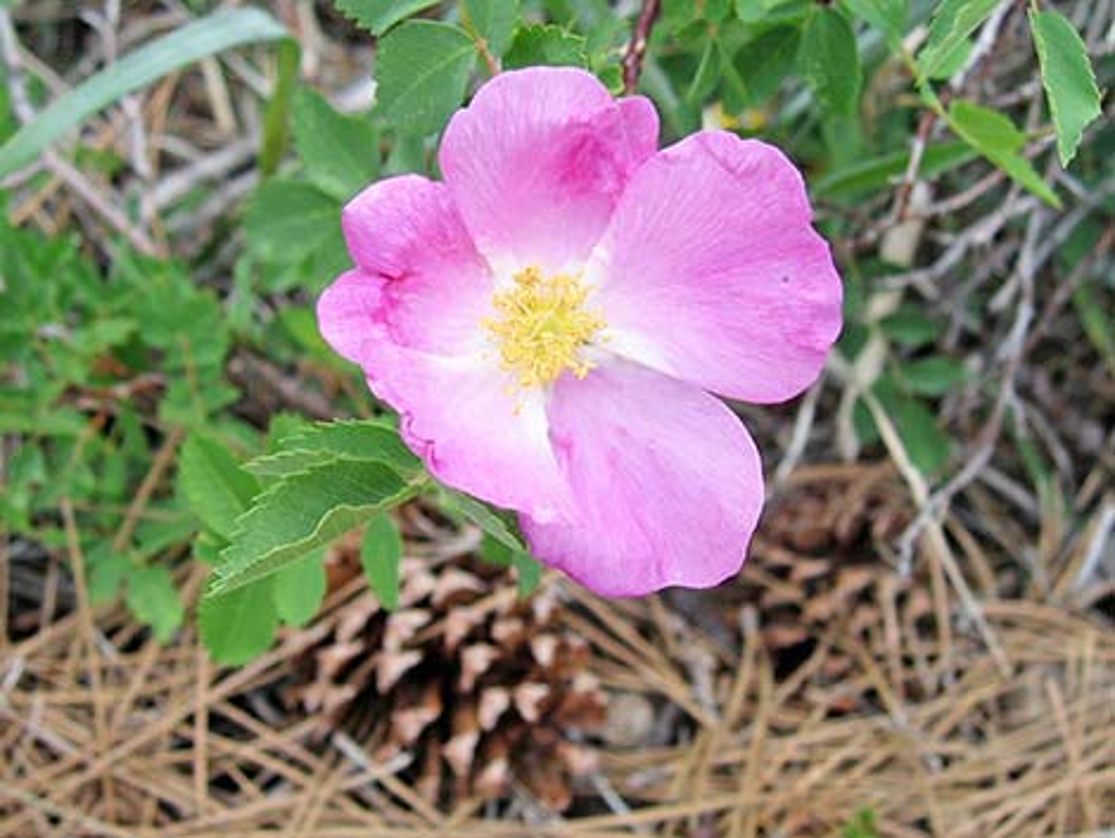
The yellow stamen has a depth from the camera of 0.238 metres.
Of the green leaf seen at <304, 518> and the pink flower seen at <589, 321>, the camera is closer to the green leaf.
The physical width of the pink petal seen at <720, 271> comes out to 0.029 metres.
